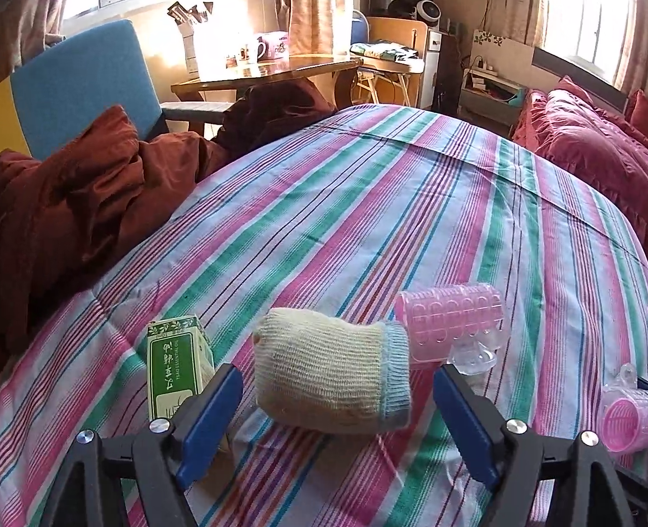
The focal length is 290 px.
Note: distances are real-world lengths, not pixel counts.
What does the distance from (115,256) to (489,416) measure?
0.27m

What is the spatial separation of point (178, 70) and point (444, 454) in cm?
120.3

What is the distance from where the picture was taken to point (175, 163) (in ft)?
0.86

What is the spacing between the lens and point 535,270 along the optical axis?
191 mm

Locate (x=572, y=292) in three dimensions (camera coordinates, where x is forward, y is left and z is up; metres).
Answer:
(0.175, -0.210, -0.019)

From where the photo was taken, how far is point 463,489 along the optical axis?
0.315ft

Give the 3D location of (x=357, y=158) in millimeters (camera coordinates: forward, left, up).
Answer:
(311, -37, 120)

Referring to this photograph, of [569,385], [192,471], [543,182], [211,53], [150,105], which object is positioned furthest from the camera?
[211,53]

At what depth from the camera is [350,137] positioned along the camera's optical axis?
1.162 feet

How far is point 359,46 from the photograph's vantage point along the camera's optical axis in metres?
1.23

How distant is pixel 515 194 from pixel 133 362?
1.286ft

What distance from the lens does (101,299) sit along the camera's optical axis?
0.600 ft

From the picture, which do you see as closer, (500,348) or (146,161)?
(500,348)

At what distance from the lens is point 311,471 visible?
0.11 metres

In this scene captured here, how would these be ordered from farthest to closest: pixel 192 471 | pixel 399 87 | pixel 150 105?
pixel 399 87 → pixel 150 105 → pixel 192 471

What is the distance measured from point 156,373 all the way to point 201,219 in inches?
6.26

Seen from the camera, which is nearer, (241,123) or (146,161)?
(146,161)

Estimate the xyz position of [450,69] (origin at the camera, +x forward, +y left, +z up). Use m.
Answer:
(1.803, -1.002, 1.628)

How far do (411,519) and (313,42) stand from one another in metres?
1.63

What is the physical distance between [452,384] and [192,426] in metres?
0.09

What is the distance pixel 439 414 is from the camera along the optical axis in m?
0.13

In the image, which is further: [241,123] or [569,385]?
[241,123]

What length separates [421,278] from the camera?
19.2cm
